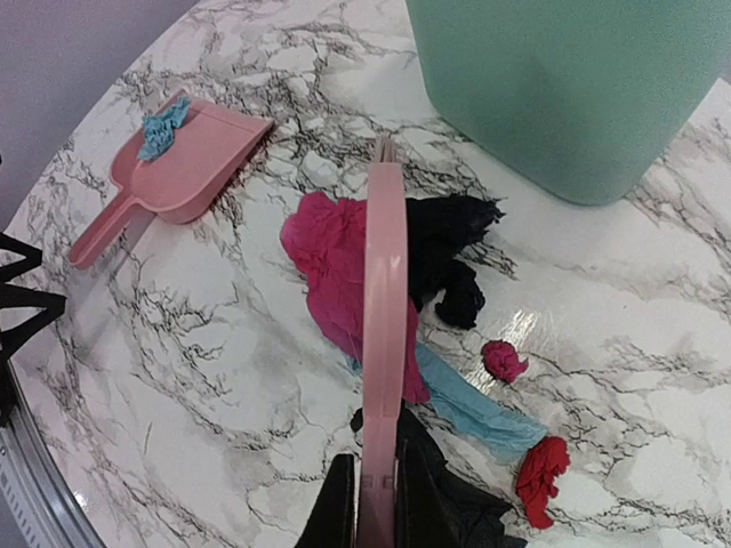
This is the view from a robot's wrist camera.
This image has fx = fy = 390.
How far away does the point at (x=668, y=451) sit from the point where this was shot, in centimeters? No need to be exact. It's 18cm away.
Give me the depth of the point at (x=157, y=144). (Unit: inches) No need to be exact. It's about 13in away.
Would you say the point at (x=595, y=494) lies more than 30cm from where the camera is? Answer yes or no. no
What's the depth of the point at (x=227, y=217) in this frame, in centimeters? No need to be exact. About 30cm.
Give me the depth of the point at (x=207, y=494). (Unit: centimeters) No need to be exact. Looks like 24cm.
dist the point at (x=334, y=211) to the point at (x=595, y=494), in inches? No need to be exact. About 10in, straight-line.
